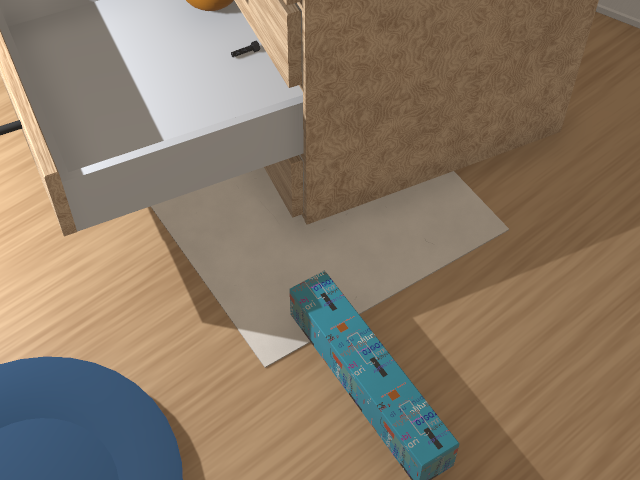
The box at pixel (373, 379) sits 85.6 cm from the camera.
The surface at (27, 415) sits 88.1 cm from the camera.
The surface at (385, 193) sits 102.7 cm from the camera.
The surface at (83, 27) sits 103.2 cm from the camera.
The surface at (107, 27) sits 103.2 cm from the camera.
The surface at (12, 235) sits 100.1 cm from the camera.
